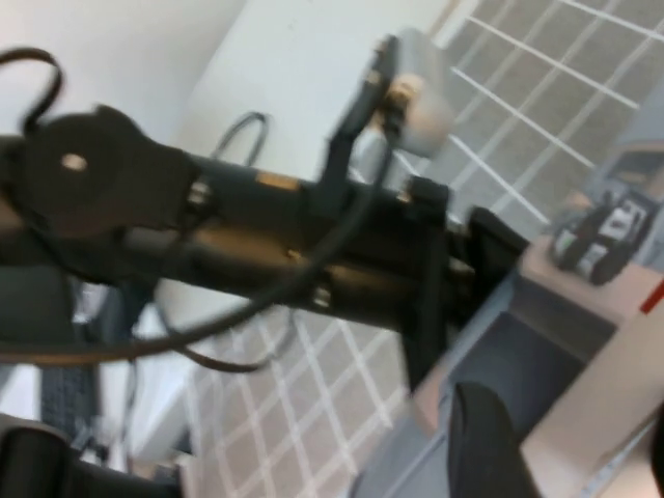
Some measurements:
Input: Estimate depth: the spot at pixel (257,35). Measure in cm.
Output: about 91.2 cm
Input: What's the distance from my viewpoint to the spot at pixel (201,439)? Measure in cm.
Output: about 57.6 cm
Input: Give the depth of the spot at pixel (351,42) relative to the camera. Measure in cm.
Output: about 65.0 cm
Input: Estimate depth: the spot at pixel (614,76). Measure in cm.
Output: about 35.3 cm
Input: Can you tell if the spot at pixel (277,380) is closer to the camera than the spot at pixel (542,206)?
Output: no
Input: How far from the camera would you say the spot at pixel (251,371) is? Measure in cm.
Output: about 54.4 cm
